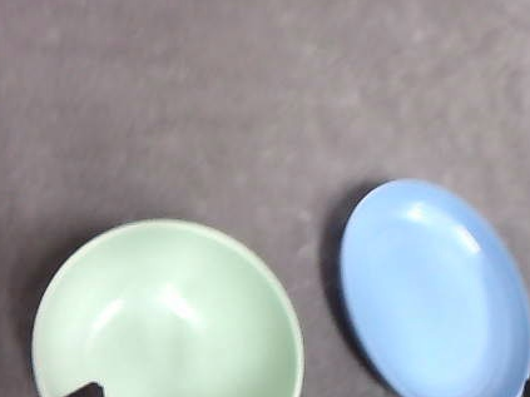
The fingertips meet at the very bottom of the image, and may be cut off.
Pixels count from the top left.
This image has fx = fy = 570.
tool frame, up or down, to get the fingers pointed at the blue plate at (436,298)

down

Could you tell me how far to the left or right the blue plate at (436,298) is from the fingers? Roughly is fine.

right by 100 millimeters

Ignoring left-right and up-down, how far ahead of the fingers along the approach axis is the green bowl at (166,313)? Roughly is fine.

201 millimeters

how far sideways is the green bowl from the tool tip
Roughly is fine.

left by 91 millimeters

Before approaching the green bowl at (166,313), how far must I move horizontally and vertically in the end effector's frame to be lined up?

left by 91 millimeters, down by 78 millimeters

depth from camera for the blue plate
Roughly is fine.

477 millimeters

